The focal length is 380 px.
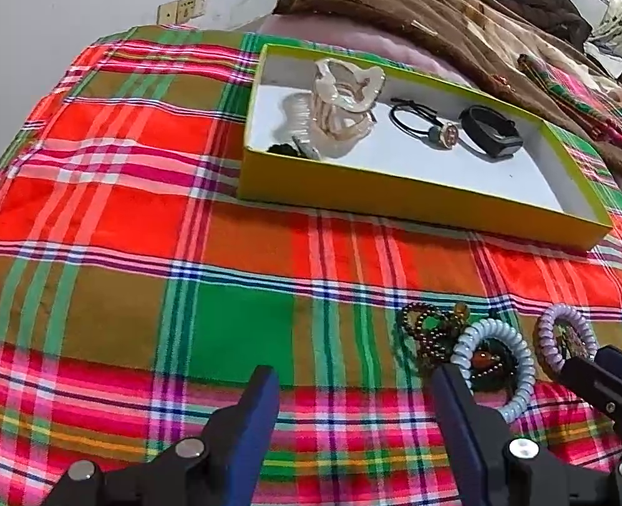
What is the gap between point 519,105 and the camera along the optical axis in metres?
0.495

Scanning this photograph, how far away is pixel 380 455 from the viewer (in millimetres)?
136

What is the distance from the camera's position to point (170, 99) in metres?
0.249

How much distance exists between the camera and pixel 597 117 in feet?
1.811

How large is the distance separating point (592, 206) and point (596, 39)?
8.392 feet

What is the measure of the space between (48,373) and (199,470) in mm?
99

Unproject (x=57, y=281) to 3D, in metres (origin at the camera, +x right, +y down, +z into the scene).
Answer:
(-0.116, 0.011, 0.147)

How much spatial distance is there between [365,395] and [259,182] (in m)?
0.116

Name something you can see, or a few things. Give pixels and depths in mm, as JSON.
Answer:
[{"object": "brown blanket", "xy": [423, 2], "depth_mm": 575}]

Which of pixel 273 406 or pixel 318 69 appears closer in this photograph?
pixel 273 406

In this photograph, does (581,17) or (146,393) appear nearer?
(146,393)

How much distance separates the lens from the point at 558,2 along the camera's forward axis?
5.204ft

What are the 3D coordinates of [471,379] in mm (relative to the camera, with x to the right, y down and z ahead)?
(72, 57, 157)

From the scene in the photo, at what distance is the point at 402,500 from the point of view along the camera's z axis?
4.92 inches

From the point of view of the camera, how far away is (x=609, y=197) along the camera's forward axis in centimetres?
33.6

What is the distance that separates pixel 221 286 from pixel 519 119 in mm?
324

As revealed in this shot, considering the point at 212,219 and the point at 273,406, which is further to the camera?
the point at 212,219

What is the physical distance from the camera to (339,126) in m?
0.235
